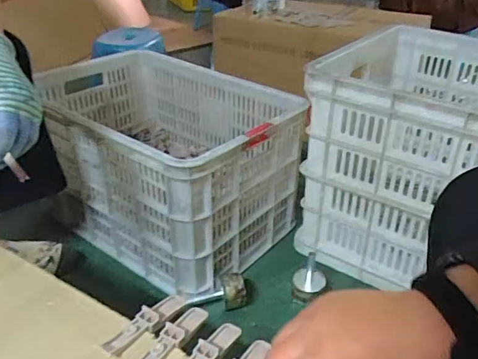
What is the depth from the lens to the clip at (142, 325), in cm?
42.5
